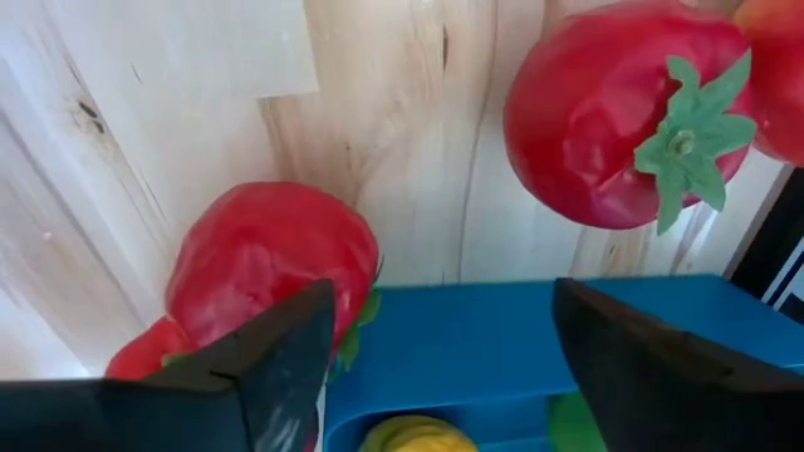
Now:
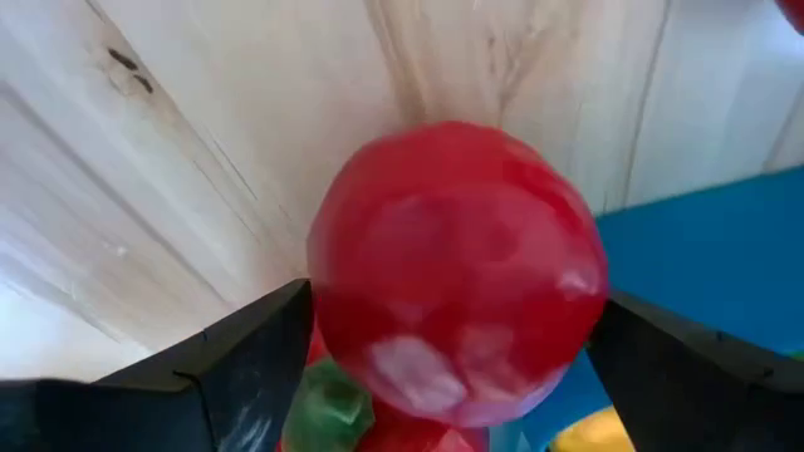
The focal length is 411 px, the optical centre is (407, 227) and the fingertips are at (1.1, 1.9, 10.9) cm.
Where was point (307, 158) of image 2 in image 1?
[207, 199]
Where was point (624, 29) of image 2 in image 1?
[445, 158]
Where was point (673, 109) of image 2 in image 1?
[490, 217]
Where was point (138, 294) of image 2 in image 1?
[52, 273]
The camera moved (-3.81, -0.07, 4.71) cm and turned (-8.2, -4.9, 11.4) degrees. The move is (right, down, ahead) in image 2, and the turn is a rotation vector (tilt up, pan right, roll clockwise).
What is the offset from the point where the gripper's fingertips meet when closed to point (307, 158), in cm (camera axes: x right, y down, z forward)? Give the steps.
Same point in image 1: (207, 199)
Lens distortion: small
With the camera's turn undone = (207, 199) rotated by (8.2, 4.9, -11.4) degrees = (239, 178)
Shift in x = 239 - 307 = -68 px
Pixels from centre = 239 - 407 = -168 px
Depth = (focal length × move right - pixels from centre × move ahead) / shift = (411 × (-3.81) - (-168) × 4.71) / (-68) = (-1565.91 - (-791.28)) / (-68) = -774.63 / (-68) = 11.4 cm
Right of the camera = (x - centre x) × depth / focal length = (307 - 407) × 11.4 / 411 = -2.8 cm
Down from the camera = (y - centre y) × depth / focal length = (158 - 227) × 11.4 / 411 = -1.9 cm
From the fingertips = (right, down, depth) - fingertips = (-2.8, -1.9, 11.4) - (1.1, 1.9, 10.9) = (-3.9, -3.8, 0.5) cm
Would closing now pinch that exact spot? no
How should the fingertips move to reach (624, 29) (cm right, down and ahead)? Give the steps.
Same point in image 1: (445, 158)
Lens distortion: small
With the camera's turn undone = (445, 158) rotated by (8.2, 4.9, -11.4) degrees = (462, 85)
Shift in x = 462 - 624 = -162 px
Pixels from centre = 462 - 407 = 55 px
Depth = (focal length × move right - pixels from centre × move ahead) / shift = (411 × (-3.81) - 55 × 4.71) / (-162) = (-1565.91 - 259.05) / (-162) = -1824.96 / (-162) = 11.3 cm
Right of the camera = (x - centre x) × depth / focal length = (624 - 407) × 11.3 / 411 = 6.0 cm
Down from the camera = (y - centre y) × depth / focal length = (29 - 227) × 11.3 / 411 = -5.4 cm
From the fingertips = (right, down, depth) - fingertips = (6.0, -5.4, 11.3) - (1.1, 1.9, 10.9) = (4.9, -7.3, 0.4) cm
Would closing now pinch that exact spot? no
